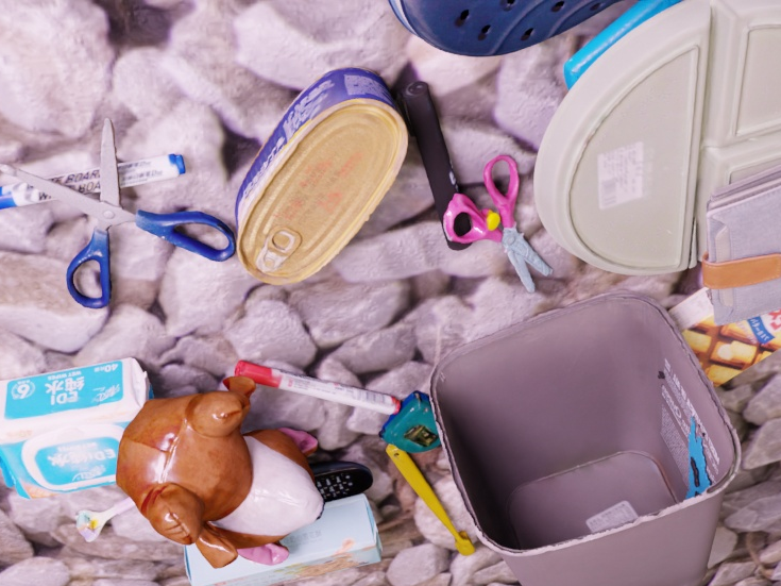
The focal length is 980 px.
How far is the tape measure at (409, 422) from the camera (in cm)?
84.0
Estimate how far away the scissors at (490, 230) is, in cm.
70.6
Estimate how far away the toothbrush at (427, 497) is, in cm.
92.6
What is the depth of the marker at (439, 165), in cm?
66.3
